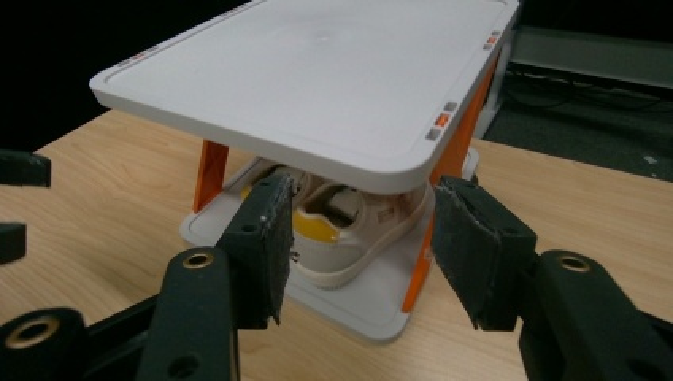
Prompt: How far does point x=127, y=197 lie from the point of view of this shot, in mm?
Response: 406 millimetres.

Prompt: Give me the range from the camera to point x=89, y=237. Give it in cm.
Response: 36.5 centimetres.

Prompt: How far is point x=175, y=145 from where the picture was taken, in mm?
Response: 479 millimetres.

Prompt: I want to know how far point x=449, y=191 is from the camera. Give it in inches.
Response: 3.7 inches.

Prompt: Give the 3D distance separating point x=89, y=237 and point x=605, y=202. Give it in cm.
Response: 53.7 centimetres.

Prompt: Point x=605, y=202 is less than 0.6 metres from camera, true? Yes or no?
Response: Yes.

